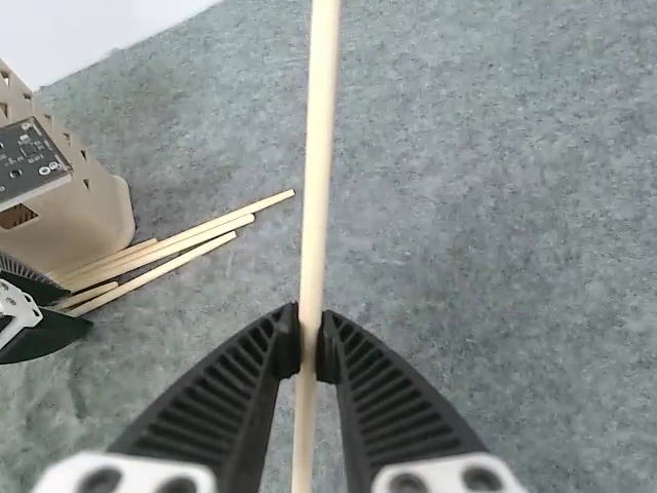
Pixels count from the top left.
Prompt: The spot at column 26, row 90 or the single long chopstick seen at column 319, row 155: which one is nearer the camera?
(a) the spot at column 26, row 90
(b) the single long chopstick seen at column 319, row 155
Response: b

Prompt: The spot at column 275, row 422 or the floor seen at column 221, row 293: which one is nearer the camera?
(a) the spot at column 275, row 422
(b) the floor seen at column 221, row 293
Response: a

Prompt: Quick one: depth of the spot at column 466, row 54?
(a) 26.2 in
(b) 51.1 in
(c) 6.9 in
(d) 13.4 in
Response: d

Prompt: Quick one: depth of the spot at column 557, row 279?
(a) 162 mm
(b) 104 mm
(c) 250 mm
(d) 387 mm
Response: c

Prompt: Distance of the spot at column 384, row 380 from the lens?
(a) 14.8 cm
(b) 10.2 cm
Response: b

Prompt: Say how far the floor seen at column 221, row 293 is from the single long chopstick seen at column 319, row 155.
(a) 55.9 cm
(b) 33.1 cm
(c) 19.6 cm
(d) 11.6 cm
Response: c

